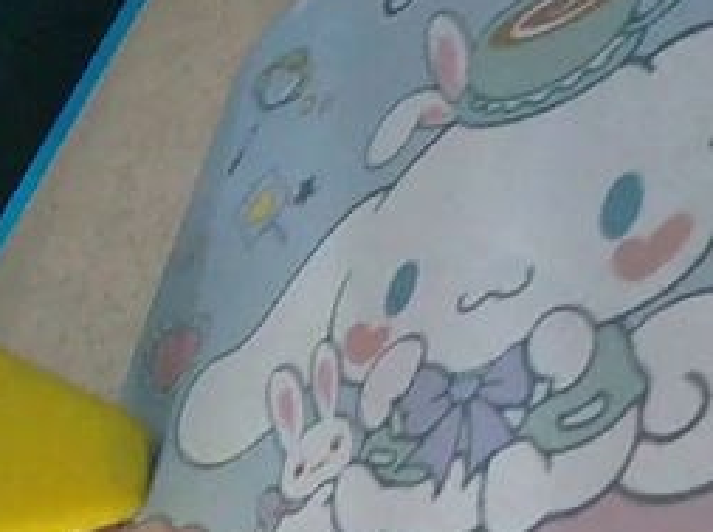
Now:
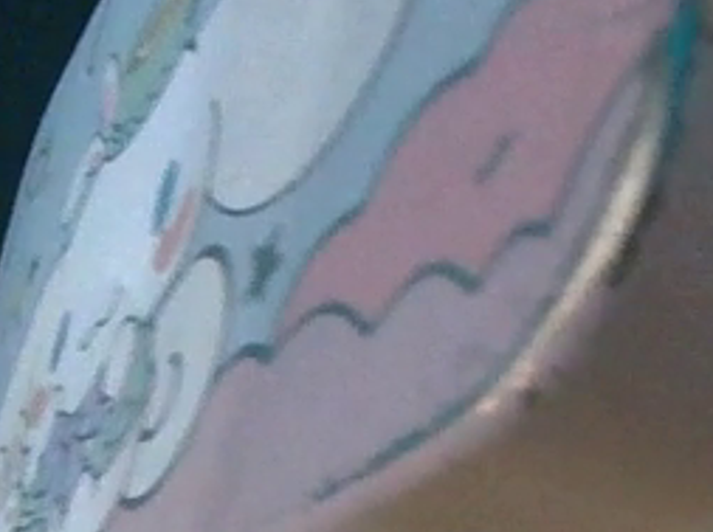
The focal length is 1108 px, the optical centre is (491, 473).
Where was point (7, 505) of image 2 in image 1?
[321, 430]
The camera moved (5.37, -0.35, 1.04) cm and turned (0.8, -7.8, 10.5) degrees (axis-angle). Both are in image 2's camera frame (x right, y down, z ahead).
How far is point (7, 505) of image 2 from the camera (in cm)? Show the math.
In image 1: (321, 430)
Lens distortion: small
Without the rotation = (321, 430) rotated by (-0.8, 7.8, -10.5) degrees = (469, 463)
Shift in x = 469 - 7 = 462 px
Pixels from centre = 469 - 491 = -22 px
Depth = (focal length * move right - pixels from centre * move ahead) / shift = (1108 * 5.37 - (-22) * 1.04) / 462 = (5949.96 - (-22.88)) / 462 = 5972.84 / 462 = 12.9 cm
